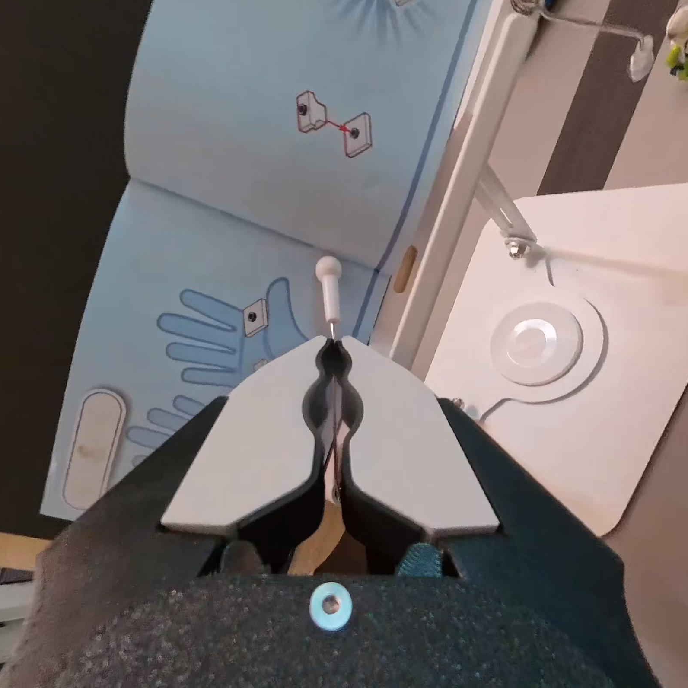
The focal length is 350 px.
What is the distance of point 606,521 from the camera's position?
0.203m

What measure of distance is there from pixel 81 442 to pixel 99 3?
0.473 ft

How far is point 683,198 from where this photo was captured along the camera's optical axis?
0.218 meters

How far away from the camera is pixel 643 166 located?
0.793ft

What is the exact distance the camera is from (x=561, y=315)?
246mm

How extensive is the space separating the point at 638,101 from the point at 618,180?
0.182 ft

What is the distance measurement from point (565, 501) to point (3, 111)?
12.76 inches

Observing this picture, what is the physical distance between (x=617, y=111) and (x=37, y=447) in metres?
0.391

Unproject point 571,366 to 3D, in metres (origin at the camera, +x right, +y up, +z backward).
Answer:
(0.152, -0.017, -0.236)

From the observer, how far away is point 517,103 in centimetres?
33.1

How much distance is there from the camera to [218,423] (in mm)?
84

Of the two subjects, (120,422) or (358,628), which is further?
(120,422)

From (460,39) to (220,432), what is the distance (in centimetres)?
15.8

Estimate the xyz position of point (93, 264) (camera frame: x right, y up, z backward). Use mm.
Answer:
(-87, 27, -120)

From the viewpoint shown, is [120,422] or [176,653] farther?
[120,422]

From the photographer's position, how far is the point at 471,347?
0.988 feet

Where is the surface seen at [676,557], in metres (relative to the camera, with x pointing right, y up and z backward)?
(0.176, -0.115, -0.181)

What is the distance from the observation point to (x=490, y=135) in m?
0.131

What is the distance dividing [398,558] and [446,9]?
0.175 metres

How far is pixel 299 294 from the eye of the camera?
135mm

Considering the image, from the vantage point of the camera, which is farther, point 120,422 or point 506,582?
point 120,422
